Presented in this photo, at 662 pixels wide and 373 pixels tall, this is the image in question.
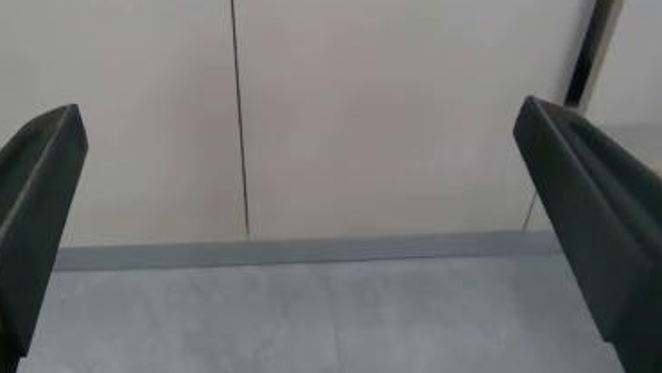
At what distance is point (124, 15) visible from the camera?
0.582m

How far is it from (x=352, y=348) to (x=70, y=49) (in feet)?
1.845

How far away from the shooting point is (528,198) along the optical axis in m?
0.869

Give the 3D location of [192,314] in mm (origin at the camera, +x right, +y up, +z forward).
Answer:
(-213, -195, 894)

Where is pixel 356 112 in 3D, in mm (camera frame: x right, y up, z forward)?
(28, 91, 715)

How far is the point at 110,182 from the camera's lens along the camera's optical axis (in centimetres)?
73.6

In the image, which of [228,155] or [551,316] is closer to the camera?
[228,155]

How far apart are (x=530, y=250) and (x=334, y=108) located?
0.466m

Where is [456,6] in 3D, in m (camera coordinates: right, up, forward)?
(0.132, 0.194, 0.637)

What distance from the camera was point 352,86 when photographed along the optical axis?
27.09 inches

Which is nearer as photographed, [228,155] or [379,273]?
[228,155]

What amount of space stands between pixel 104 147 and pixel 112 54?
0.134 meters

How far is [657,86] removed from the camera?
0.751 metres

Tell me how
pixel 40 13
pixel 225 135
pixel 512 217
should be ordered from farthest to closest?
pixel 512 217, pixel 225 135, pixel 40 13

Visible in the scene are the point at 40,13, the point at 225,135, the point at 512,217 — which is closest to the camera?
the point at 40,13

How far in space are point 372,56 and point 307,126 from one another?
0.389 ft

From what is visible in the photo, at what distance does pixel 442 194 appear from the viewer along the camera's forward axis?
32.98 inches

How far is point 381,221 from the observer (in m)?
0.861

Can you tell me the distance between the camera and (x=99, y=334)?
2.815 ft

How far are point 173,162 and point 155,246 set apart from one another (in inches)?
6.71

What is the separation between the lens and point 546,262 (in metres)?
0.981

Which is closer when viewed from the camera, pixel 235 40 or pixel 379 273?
pixel 235 40

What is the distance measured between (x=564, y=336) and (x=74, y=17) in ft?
2.560
